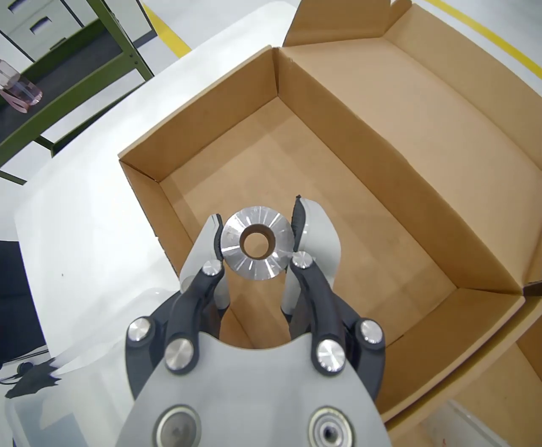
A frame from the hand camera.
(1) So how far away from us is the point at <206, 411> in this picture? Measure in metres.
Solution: 0.046
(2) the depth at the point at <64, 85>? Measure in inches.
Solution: 26.0
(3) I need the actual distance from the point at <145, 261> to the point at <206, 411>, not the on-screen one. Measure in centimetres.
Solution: 24.6
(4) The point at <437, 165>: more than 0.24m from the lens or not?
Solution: nope
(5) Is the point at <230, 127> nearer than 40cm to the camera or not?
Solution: yep
